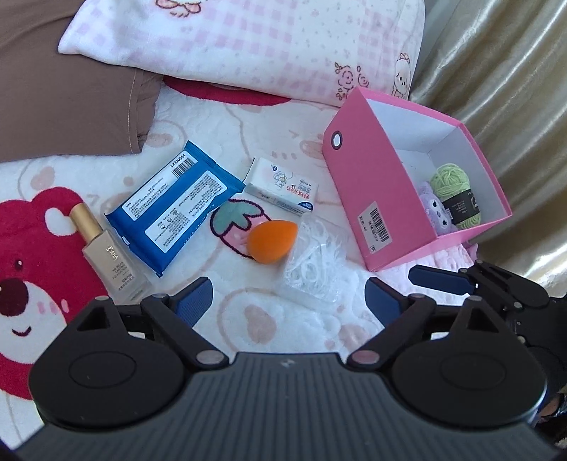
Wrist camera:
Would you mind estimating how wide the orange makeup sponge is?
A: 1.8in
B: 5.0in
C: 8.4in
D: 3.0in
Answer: A
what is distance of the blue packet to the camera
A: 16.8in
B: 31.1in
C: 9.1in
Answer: C
